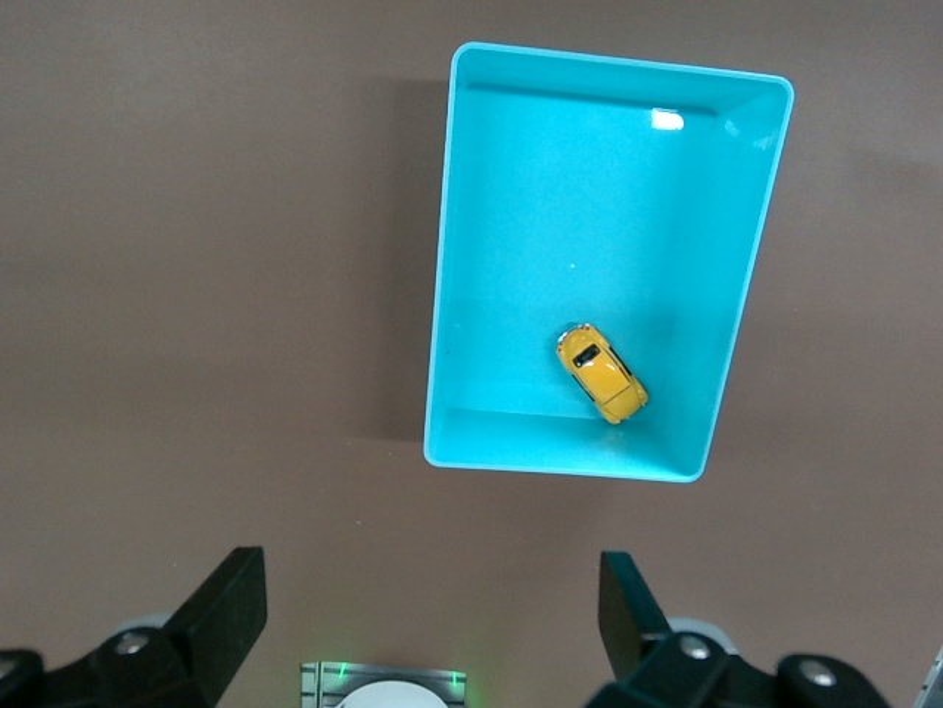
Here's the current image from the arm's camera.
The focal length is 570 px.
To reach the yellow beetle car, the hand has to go right.
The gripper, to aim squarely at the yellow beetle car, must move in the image up.
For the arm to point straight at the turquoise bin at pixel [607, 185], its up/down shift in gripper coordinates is 0.17 metres up.
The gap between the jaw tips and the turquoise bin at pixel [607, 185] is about 0.43 metres.
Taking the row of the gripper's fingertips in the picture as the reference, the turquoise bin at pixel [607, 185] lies above it.
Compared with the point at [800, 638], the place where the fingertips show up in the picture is higher.
